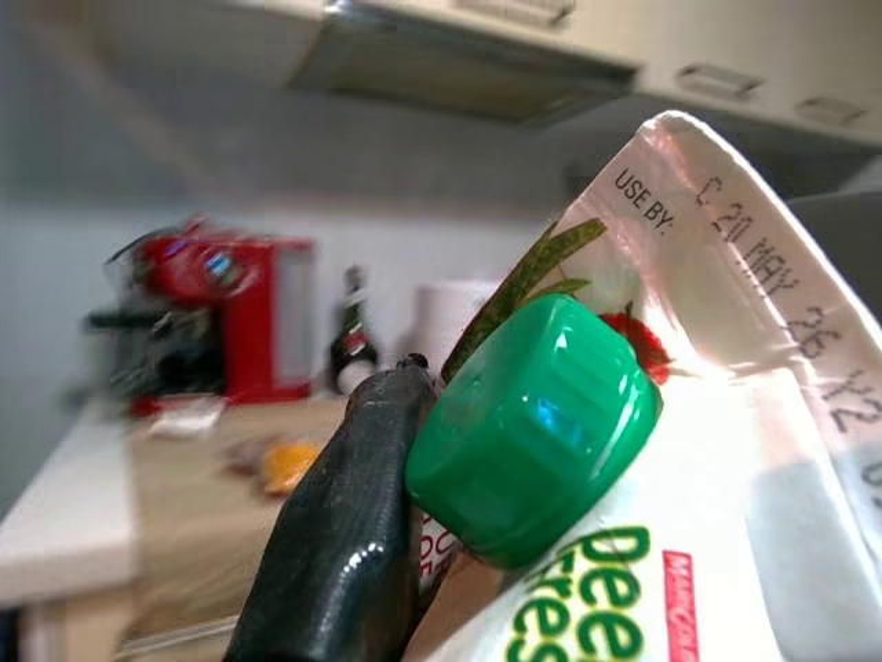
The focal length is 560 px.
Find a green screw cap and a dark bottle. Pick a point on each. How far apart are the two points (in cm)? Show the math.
Green screw cap: pixel (549, 410), depth ≈ 6.3 cm
Dark bottle: pixel (353, 352), depth ≈ 99.0 cm
Difference across the image ≈ 17.6 cm
Depth difference = 99.0 − 6.3 = 92.7 cm
Straight-line distance = √(difference across the image² + depth difference²) = √(17.6² + 92.7²) = 94.4 cm
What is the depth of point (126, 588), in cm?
47.0
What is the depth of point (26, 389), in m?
0.89
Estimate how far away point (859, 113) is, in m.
1.21
